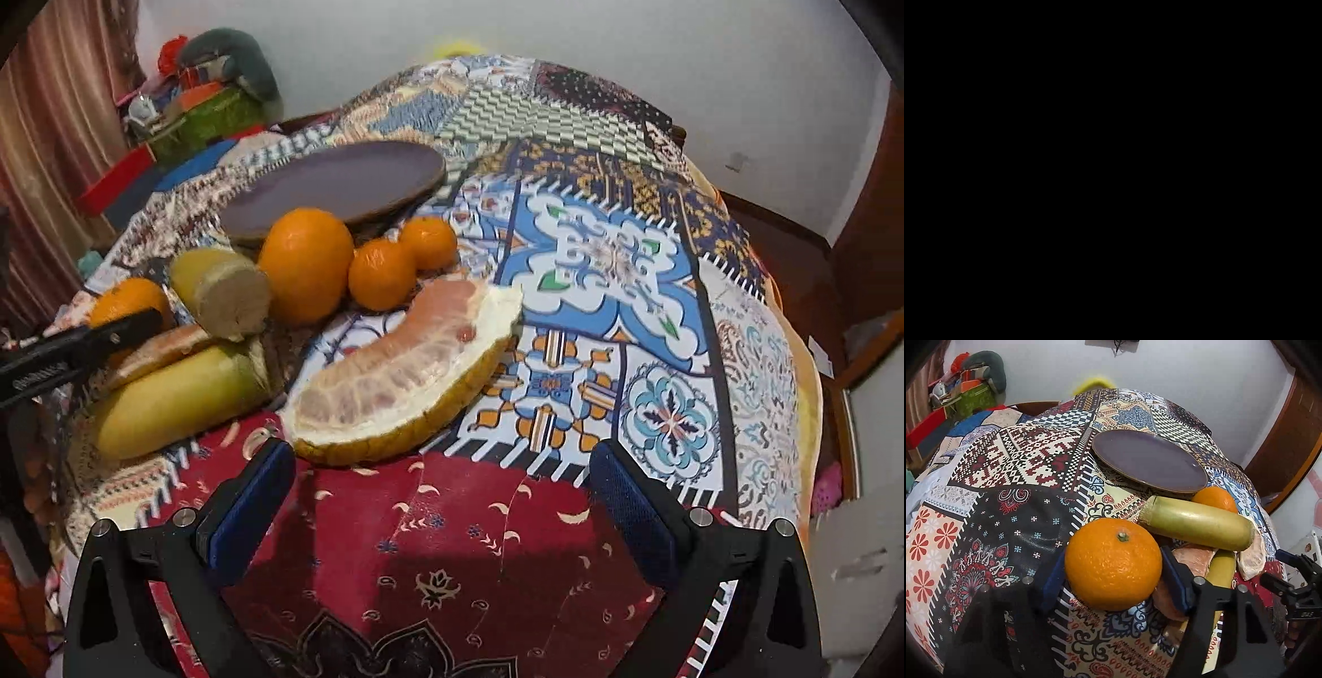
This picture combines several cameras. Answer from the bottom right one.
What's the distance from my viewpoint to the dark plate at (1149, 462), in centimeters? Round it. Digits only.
25
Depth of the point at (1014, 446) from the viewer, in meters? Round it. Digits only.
0.20
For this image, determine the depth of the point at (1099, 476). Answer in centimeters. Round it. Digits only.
19
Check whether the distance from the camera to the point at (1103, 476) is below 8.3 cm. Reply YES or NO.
NO.
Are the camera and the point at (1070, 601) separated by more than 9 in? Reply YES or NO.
NO.
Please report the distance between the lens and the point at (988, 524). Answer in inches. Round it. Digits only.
5
